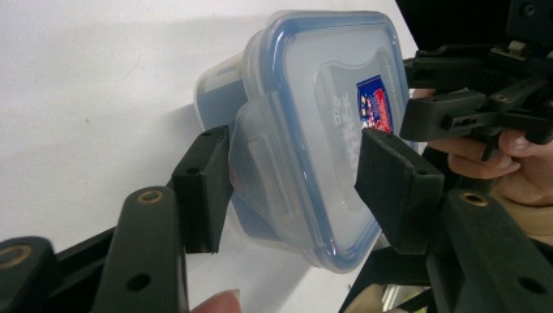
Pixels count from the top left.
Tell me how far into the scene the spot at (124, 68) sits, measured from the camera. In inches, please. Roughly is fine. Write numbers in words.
five inches
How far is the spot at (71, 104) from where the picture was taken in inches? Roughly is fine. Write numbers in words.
four inches
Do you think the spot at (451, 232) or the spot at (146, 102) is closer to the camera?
the spot at (451, 232)
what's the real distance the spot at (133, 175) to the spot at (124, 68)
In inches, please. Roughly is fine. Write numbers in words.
two inches
